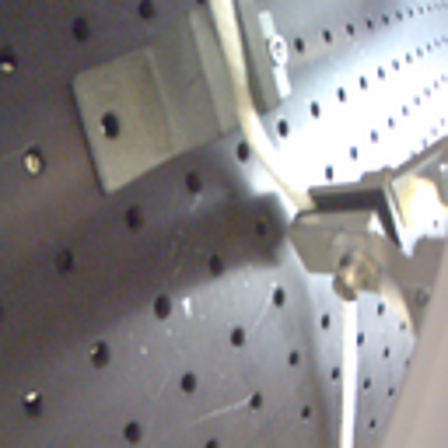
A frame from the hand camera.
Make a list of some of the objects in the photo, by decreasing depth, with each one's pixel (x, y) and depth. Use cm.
1. metal bracket: [166, 99], 11.7 cm
2. brass screw: [33, 162], 10.5 cm

